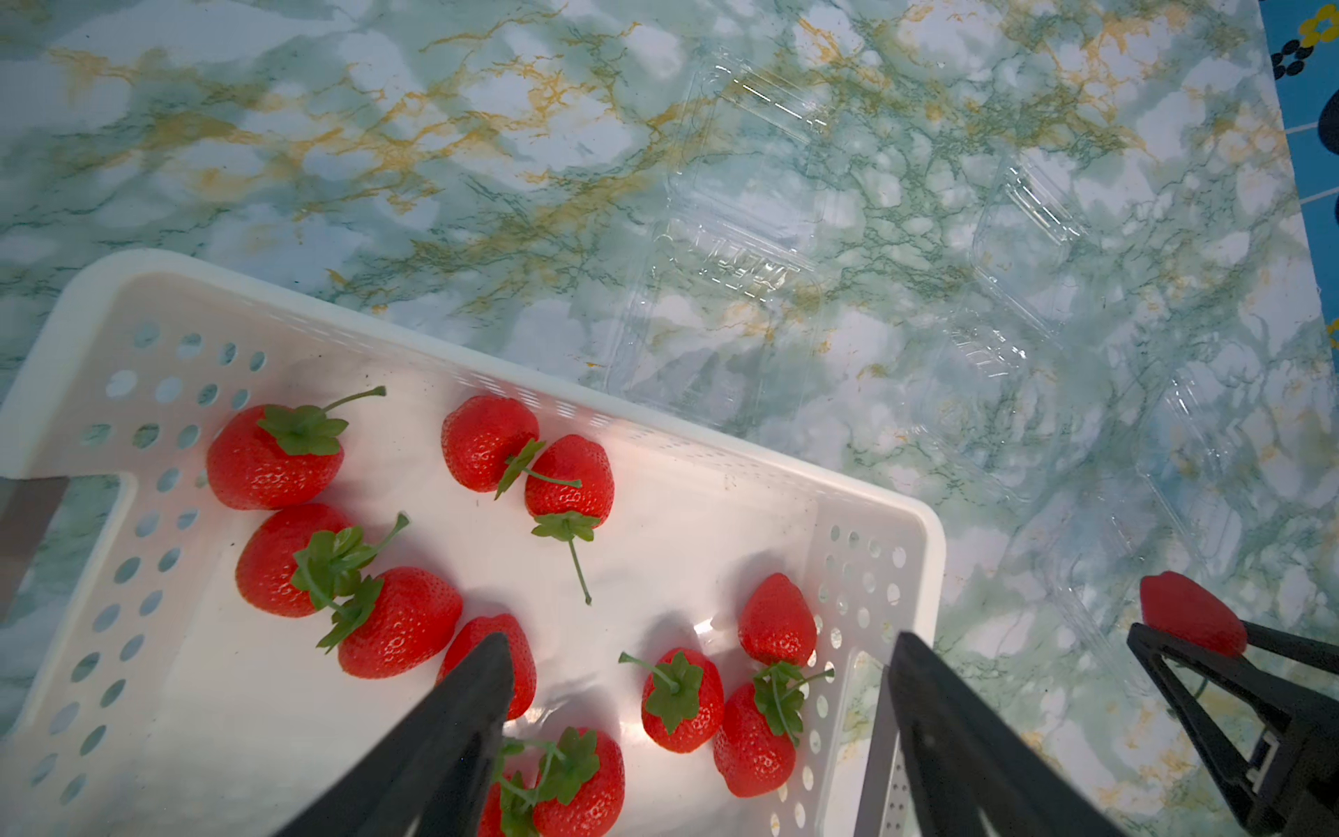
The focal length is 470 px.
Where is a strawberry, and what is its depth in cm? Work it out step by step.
Position in the image: (276, 455)
Edges: (292, 408), (307, 501)
Apparent size = √((307 − 292)² + (501 − 408)²) = 94 px
Actual size ≈ 3.5 cm
Depth = focal length × actual size / apparent size = 470 × 3.5 / 94 = 17.5 cm
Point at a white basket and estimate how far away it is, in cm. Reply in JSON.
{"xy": [239, 722], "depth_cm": 19.5}
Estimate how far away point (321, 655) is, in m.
0.20
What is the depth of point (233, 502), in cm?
18.3
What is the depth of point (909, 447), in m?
0.29
